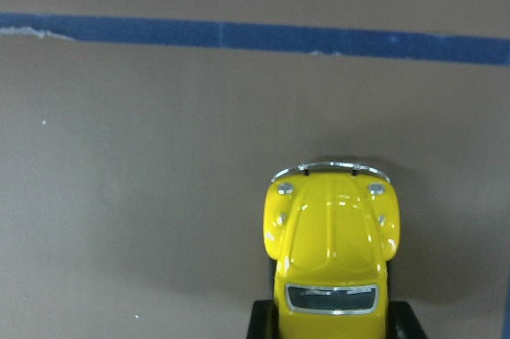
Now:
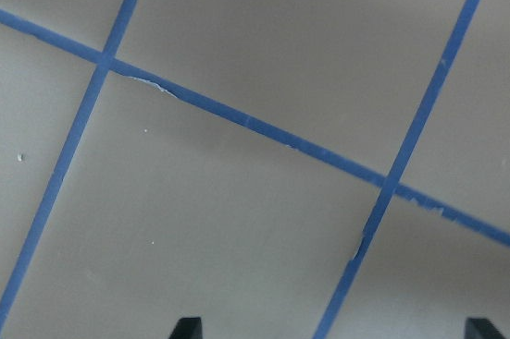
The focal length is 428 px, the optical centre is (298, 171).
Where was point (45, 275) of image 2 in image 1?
out of view
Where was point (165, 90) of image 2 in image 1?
[47, 33]
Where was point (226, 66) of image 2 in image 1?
out of view
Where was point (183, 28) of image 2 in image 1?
out of view
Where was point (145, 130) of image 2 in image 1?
[46, 123]
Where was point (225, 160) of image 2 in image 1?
[208, 120]
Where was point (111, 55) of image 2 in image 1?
out of view
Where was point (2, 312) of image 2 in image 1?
out of view
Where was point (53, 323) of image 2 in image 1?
out of view
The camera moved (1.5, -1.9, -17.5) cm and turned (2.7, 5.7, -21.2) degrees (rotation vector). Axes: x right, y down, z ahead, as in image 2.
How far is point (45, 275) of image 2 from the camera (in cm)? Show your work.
Same point in image 1: out of view, so can't triangulate
Depth: about 34.6 cm
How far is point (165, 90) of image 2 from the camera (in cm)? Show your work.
Same point in image 1: (47, 33)
Lens distortion: small
Corrected for the turn = (47, 33) rotated by (-2.7, -5.7, 21.2) degrees = (61, -45)
Shift in y = -45 - 90 = -135 px
Pixels from centre = -45 - 171 = -216 px
Depth = (focal length * move down - pixels from centre * move ahead) / shift = (428 * (-1.9) - (-216) * (-17.5)) / (-135) = (-813.2 - 3780) / (-135) = -4593.2 / (-135) = 34.0 cm
